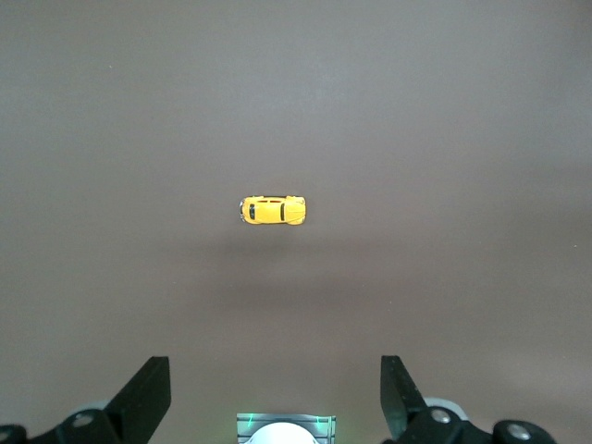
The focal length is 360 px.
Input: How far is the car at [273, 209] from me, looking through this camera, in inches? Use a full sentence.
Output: From the lens, the car at [273, 209] is about 23 inches away.
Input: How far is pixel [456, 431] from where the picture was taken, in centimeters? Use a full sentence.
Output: From where the picture was taken, pixel [456, 431] is about 10 centimeters away.
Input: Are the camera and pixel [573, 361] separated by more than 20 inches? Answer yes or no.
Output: Yes.
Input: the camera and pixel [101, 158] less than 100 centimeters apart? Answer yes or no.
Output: Yes.
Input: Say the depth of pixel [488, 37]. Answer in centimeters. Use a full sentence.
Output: The camera is separated from pixel [488, 37] by 56 centimeters.
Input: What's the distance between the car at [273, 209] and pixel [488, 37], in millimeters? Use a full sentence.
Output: As the crow flies, the car at [273, 209] to pixel [488, 37] is 435 millimeters.
